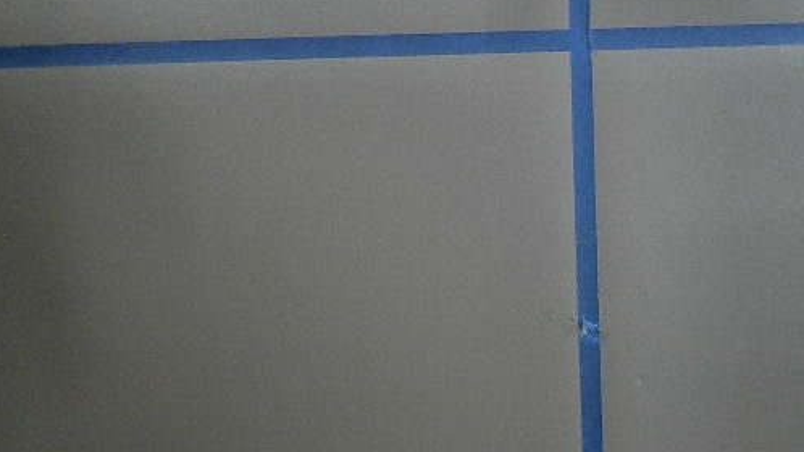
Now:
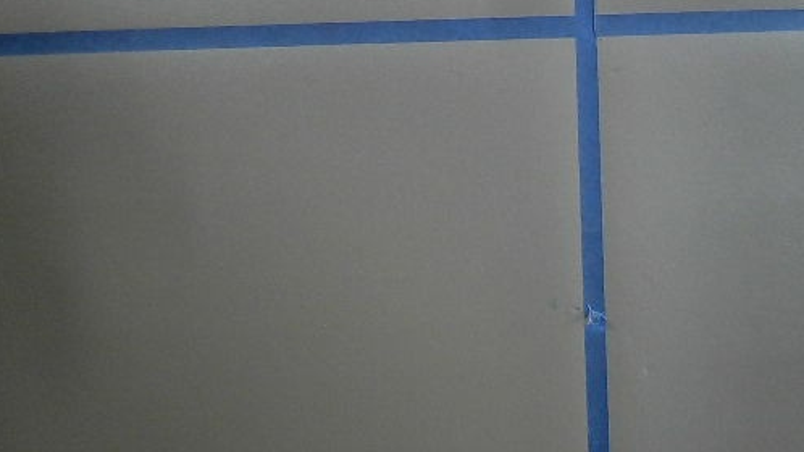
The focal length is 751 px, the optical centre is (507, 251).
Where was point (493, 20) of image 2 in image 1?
[488, 34]
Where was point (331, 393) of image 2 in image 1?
[328, 403]
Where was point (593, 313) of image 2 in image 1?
[587, 325]
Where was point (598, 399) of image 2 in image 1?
[592, 410]
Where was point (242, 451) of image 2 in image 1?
out of view
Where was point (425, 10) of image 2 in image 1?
[421, 24]
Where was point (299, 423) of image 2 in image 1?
[296, 433]
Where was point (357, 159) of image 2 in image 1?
[354, 171]
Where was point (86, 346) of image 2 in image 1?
[84, 356]
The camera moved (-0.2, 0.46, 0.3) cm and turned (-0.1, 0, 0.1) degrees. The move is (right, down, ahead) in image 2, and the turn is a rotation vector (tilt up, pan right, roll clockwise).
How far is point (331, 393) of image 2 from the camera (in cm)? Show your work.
Match in image 1: (328, 403)
Lens distortion: small
Without the rotation = (328, 403) rotated by (0.1, 0, -0.1) degrees = (328, 402)
Shift in y = 402 - 393 = 9 px, too small to triangulate
Estimated depth ≈ 34.8 cm
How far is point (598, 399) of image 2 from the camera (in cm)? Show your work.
Match in image 1: (592, 410)
Lens distortion: small
Without the rotation = (592, 410) rotated by (0.1, 0, -0.1) degrees = (592, 408)
Shift in y = 408 - 399 = 9 px, too small to triangulate
Estimated depth ≈ 35.1 cm
